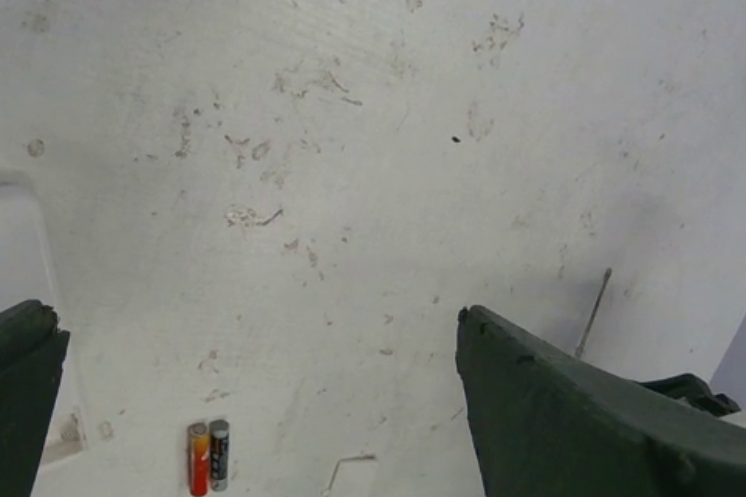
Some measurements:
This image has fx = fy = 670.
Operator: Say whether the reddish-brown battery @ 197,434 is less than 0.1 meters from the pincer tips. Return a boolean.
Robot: false
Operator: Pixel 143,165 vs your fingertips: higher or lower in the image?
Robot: higher
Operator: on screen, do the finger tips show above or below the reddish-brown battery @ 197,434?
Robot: above
